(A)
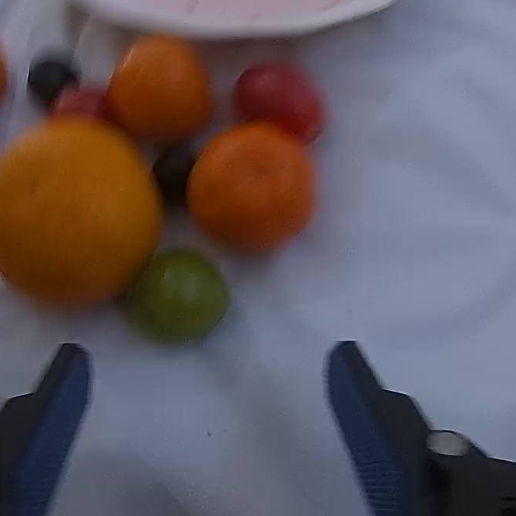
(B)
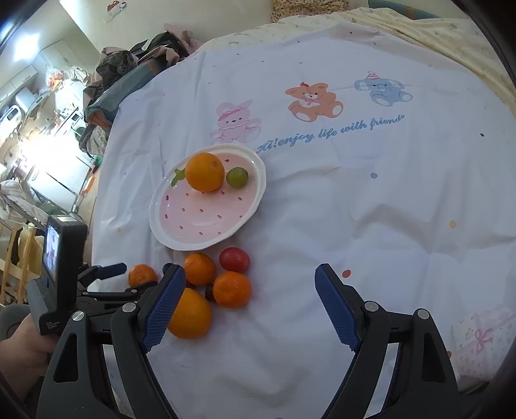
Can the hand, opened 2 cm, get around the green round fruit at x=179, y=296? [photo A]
no
